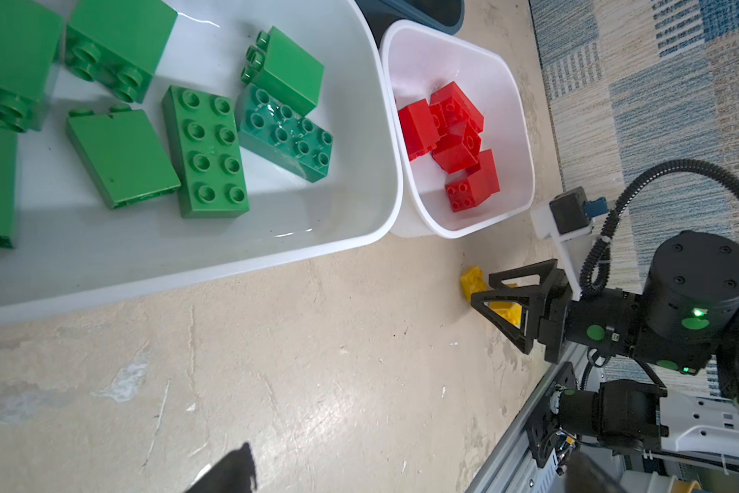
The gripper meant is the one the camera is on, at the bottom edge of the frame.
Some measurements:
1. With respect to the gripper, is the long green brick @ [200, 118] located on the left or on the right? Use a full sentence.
To center on the long green brick @ [200, 118], the arm must translate left.
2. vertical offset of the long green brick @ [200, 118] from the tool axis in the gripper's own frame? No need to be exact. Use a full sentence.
The gripper's vertical error to the long green brick @ [200, 118], expressed in its own frame, is 8 cm up.
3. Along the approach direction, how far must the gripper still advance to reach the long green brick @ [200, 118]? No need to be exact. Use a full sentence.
Along the tool axis, the long green brick @ [200, 118] sits beyond the tool tip by 15 cm.
